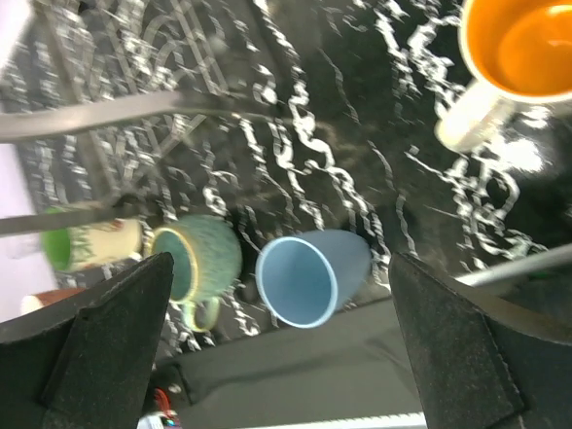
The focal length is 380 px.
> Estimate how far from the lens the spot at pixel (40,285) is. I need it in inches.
Roughly 33.7 in.
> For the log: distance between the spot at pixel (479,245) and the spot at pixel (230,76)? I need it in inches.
approx 13.3 in
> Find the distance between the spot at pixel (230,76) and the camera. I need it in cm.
Roughly 46.7 cm.
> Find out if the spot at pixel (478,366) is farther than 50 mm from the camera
Yes.
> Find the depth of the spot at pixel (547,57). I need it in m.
Roughly 0.278 m.
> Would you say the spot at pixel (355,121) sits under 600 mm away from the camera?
Yes.
